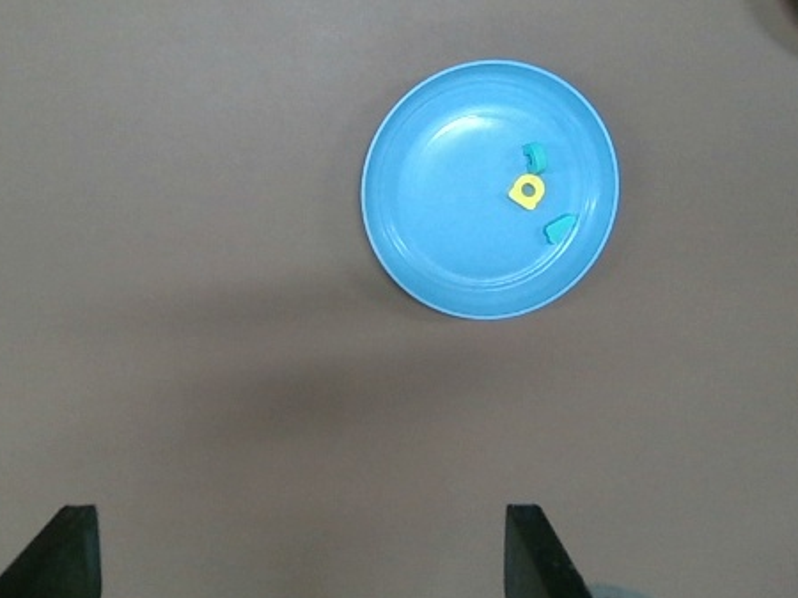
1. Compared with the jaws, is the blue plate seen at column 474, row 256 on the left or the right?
right
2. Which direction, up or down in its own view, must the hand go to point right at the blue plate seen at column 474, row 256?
up
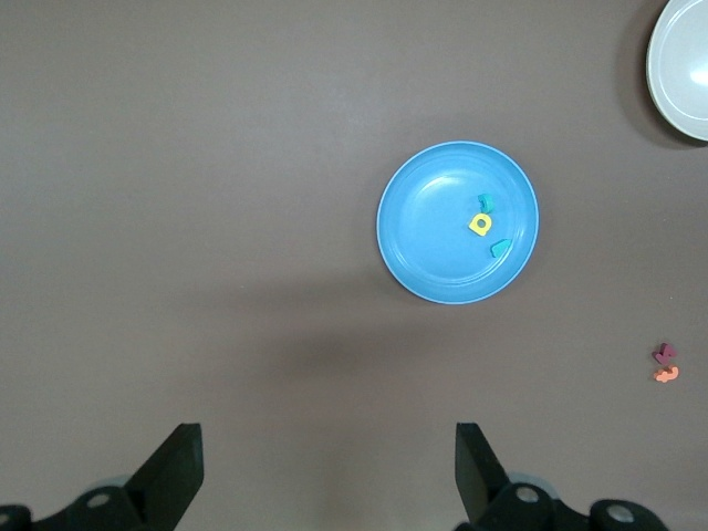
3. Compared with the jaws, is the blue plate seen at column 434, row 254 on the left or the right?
right
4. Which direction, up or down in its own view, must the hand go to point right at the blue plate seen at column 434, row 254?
up
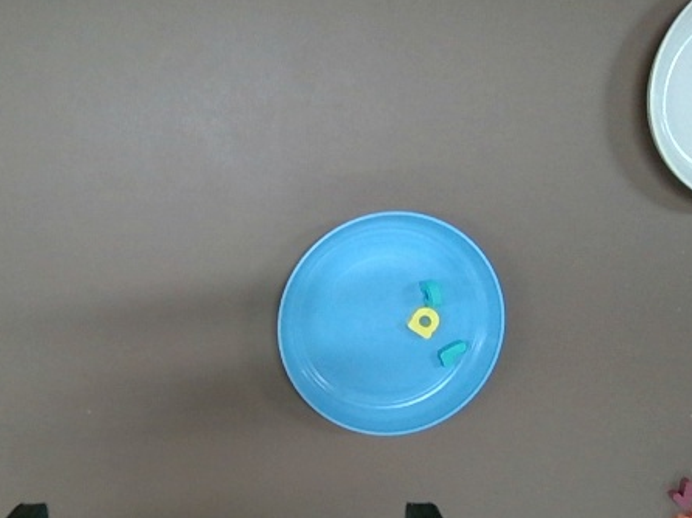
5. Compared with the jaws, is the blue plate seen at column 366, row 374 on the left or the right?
right
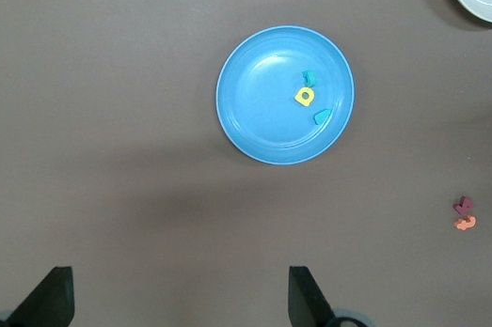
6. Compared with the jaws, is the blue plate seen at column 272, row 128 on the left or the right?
right
